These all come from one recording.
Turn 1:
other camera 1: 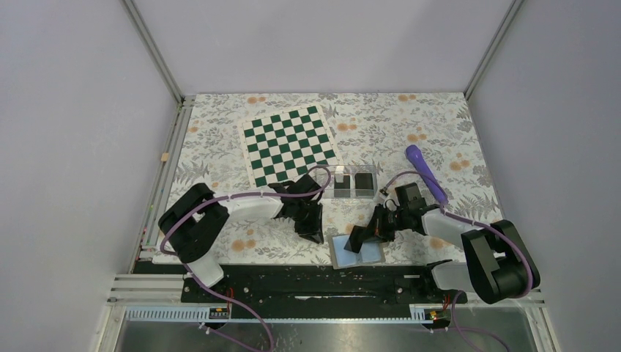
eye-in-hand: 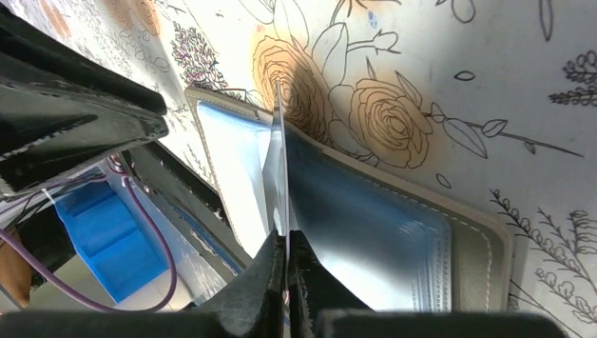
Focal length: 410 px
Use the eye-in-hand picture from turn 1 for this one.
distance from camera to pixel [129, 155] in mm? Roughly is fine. 443mm
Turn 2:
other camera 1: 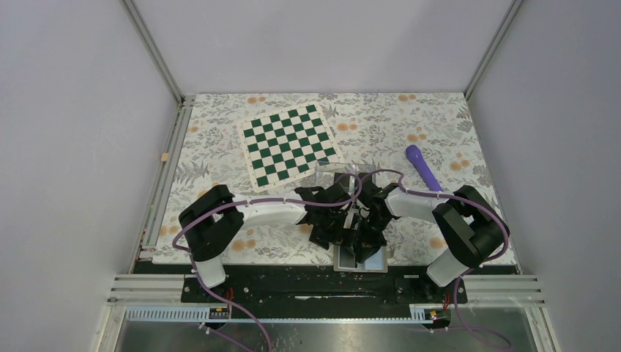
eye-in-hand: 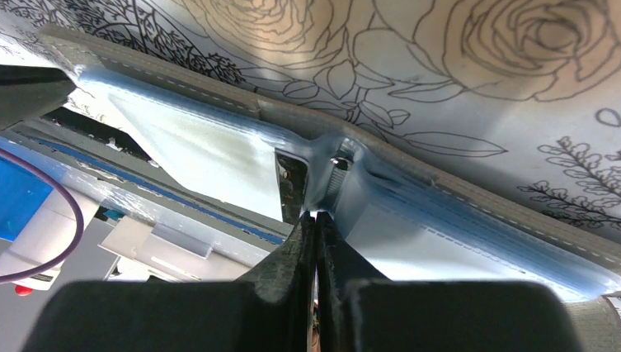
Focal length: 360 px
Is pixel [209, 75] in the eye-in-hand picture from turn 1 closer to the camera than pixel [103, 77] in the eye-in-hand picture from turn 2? no
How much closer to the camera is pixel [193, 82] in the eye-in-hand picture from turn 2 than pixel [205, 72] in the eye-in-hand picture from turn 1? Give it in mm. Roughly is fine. 99mm
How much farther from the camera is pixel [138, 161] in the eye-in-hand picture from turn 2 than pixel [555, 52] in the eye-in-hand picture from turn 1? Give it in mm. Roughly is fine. 137mm
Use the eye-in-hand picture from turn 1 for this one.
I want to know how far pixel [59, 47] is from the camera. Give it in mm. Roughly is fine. 195mm
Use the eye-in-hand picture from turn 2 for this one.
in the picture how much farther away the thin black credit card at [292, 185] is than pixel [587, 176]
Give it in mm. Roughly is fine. 41mm
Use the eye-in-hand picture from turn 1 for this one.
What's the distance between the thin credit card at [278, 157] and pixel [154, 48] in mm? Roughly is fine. 112mm
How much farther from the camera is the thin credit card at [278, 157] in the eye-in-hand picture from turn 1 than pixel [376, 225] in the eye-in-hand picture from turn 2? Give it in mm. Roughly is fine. 57mm
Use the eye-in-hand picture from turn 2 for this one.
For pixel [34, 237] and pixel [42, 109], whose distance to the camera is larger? pixel [34, 237]
